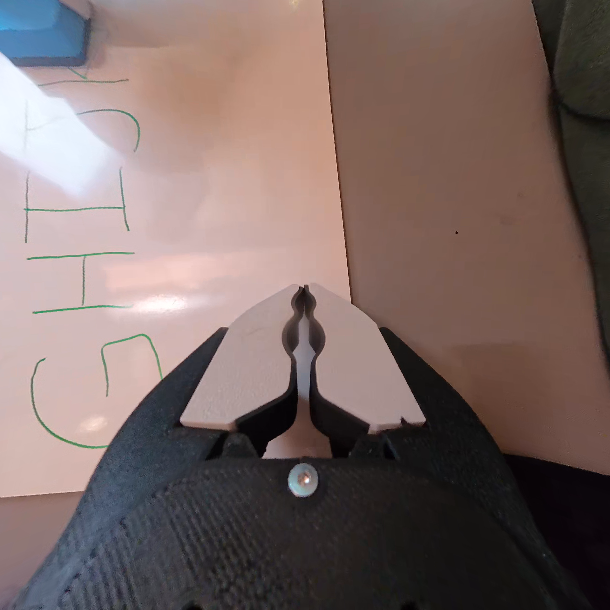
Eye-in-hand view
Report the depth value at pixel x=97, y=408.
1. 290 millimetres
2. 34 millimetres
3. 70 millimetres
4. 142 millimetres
4

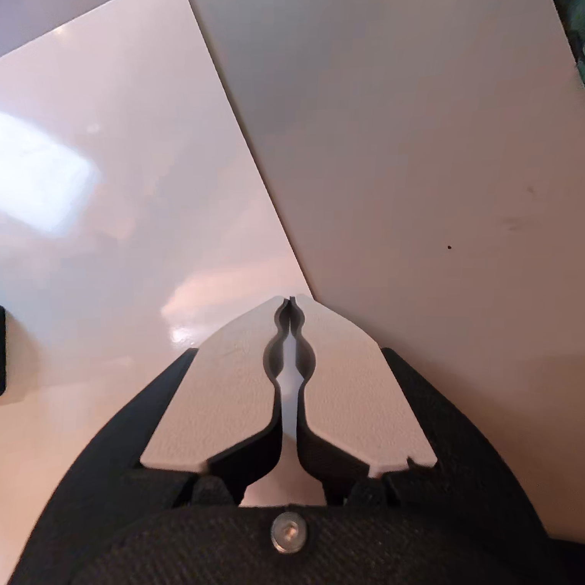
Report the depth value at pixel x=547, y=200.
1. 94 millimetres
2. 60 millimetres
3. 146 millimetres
3

